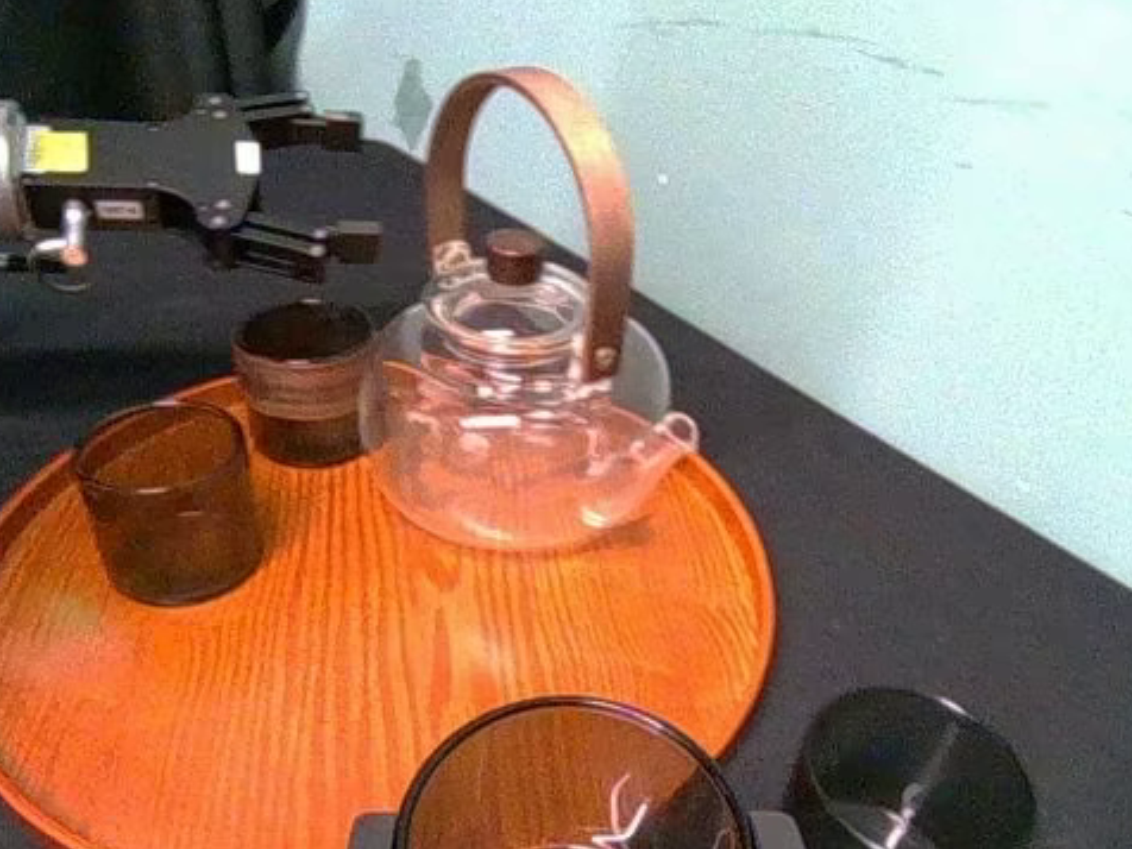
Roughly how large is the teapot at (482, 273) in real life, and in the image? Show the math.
Physical size ≈ 19.0 cm
Endpoints: (438, 114), (560, 547)
Size in pixels = √((560 − 438)² + (547 − 114)²) = 450 px
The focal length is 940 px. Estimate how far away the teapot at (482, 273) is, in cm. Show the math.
Distance = focal length × physical size / size in pixels = 940 × 19.0 / 450 = 39.7 cm
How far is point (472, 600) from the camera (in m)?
0.395
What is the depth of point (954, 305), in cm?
46.3
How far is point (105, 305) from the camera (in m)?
0.603
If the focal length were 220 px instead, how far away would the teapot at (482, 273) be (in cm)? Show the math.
Distance = focal length × physical size / size in pixels = 220 × 19.0 / 450 = 9.3 cm
